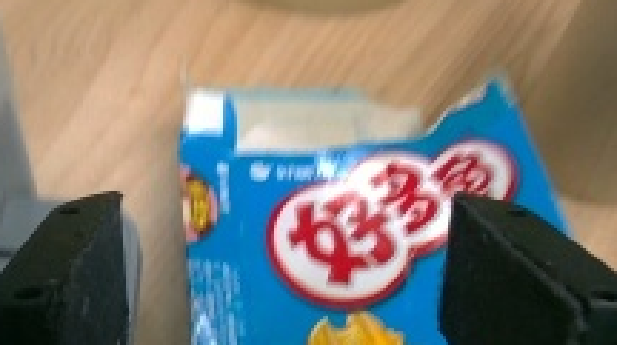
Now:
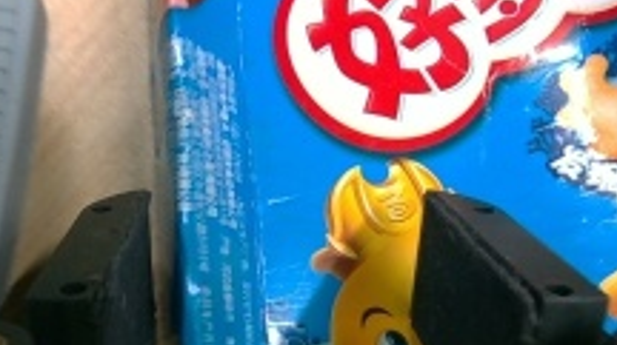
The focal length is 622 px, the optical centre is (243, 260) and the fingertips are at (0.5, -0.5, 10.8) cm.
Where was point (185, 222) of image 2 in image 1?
out of view
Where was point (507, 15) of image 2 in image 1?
[416, 218]
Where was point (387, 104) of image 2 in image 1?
[343, 276]
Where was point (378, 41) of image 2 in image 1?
[335, 236]
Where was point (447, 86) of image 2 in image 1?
[381, 263]
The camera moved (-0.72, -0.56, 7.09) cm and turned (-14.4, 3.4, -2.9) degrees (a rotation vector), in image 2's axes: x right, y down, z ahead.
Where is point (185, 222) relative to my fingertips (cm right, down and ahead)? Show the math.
In image 1: out of view, so can't triangulate
Depth by eye ≈ 8.0 cm
Right of the camera = (x - centre x) · depth / focal length = (185 - 243) · 8.0 / 622 = -0.7 cm
Down from the camera = (y - centre y) · depth / focal length = (222 - 260) · 8.0 / 622 = -0.5 cm
Offset = (right, down, depth) - fingertips = (-0.7, -0.5, 8.0) - (0.5, -0.5, 10.8) = (-1.2, 0.0, -2.8) cm
Between the fingers? maybe
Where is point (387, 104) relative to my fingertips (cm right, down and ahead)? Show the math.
In image 1: (343, 276)
Lens distortion: small
With the camera's turn undone = (343, 276) rotated by (14.4, -3.4, 2.9) degrees = (310, 122)
Shift in x = 310 - 387 = -77 px
Pixels from centre = 310 - 243 = 67 px
Depth = (focal length · move right - pixels from centre · move ahead) / shift = (622 · (-0.72) - 67 · 7.09) / (-77) = (-447.84 - 475.03) / (-77) = -922.87 / (-77) = 12.0 cm
Right of the camera = (x - centre x) · depth / focal length = (387 - 243) · 12.0 / 622 = 2.8 cm
Down from the camera = (y - centre y) · depth / focal length = (104 - 260) · 12.0 / 622 = -3.0 cm
Offset = (right, down, depth) - fingertips = (2.8, -3.0, 12.0) - (0.5, -0.5, 10.8) = (2.3, -2.5, 1.2) cm
Between the fingers? no
